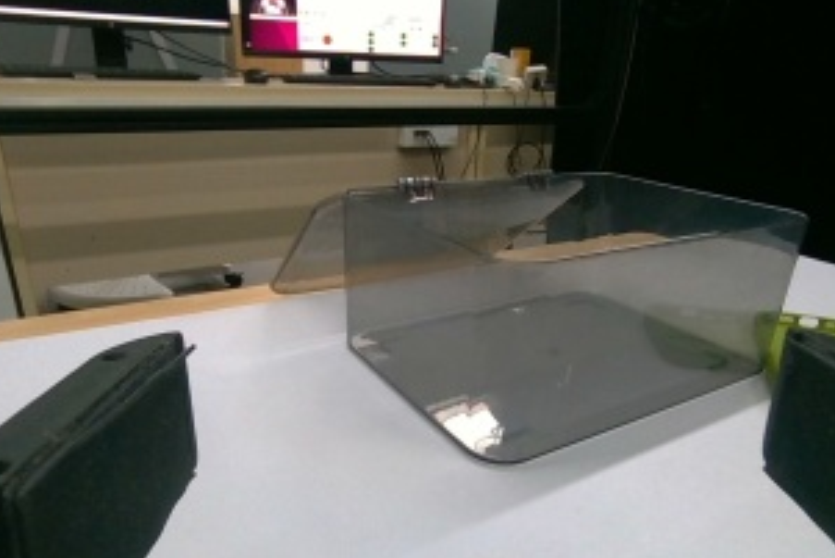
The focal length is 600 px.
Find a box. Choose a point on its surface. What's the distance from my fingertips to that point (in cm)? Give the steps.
Where the fingertips would meet: at (469, 350), depth: about 11.2 cm
Box: at (561, 309), depth: about 25.1 cm
Forward = object depth - fingertip depth = 25.1 - 11.2 = 13.9 cm
Right of the fingertips: about 5.2 cm
Down from the fingertips: about -0.9 cm
Distance = sqrt(forward^2 + right^2 + down^2) = sqrt(13.9^2 + 5.2^2 + (-0.9)^2) = 14.9 cm
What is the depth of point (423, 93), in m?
1.602
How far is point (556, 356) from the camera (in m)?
0.261
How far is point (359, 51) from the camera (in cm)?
180.5
